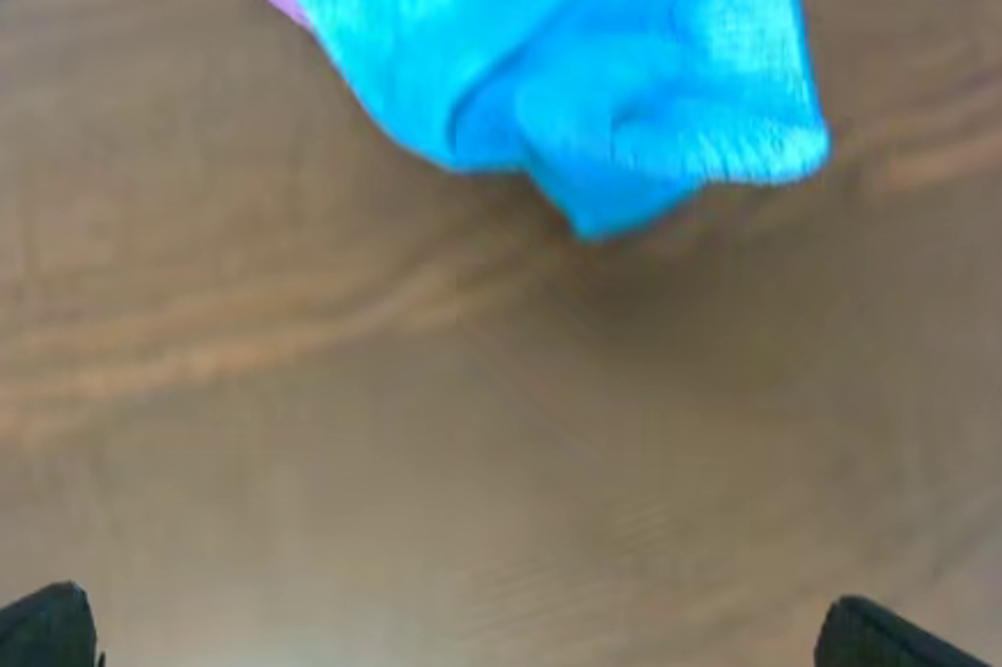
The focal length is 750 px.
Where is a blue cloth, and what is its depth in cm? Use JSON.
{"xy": [611, 81], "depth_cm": 30.5}
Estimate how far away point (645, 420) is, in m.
0.322
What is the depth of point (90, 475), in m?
0.335
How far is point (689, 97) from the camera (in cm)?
32.3
